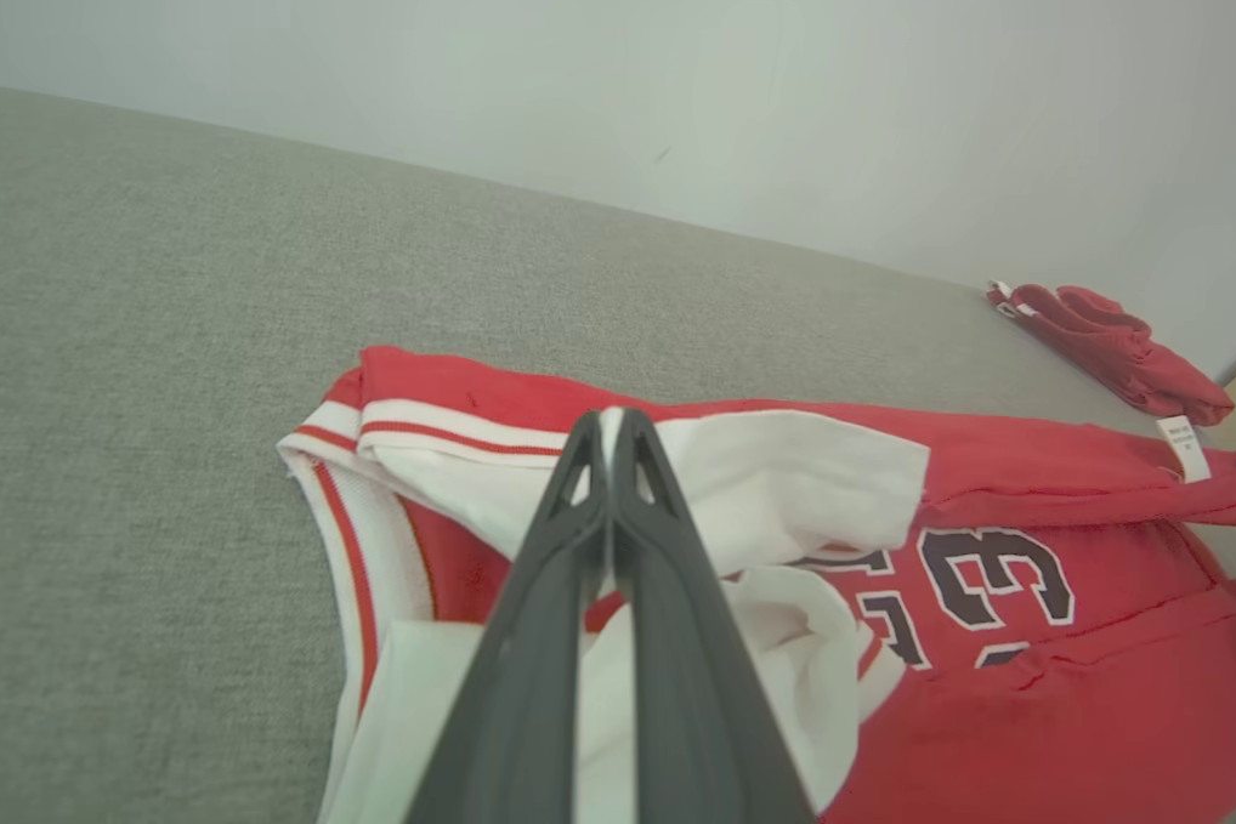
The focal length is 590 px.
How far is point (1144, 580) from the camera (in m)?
0.277
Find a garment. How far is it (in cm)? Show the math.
Pixel: (1083, 324)
Endpoints: (1027, 284), (1220, 422)
Size in the image = √((1220 − 1027)² + (422 − 284)²) = 237 px
Real size ≈ 18.8 cm
Depth = focal length × real size ÷ size in the image = 590 × 18.8 ÷ 237 = 46.8 cm
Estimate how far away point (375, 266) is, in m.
0.256
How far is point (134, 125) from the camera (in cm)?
29.5
